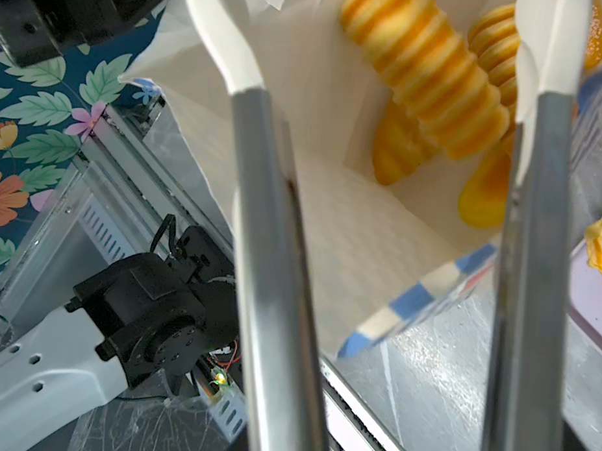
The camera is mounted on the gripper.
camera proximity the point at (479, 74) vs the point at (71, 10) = point at (71, 10)
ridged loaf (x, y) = (425, 59)
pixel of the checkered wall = Not in frame
